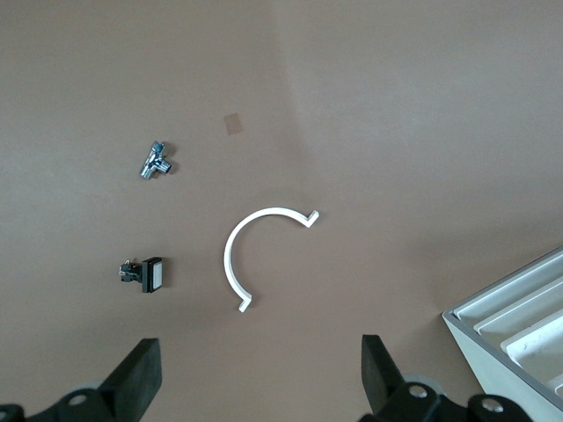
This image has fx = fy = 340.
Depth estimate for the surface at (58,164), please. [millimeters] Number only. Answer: 526
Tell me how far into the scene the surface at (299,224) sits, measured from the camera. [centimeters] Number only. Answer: 54.9
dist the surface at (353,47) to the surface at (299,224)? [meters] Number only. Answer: 0.288
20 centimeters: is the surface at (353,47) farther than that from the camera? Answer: Yes.
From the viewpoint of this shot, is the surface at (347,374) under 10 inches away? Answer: No.
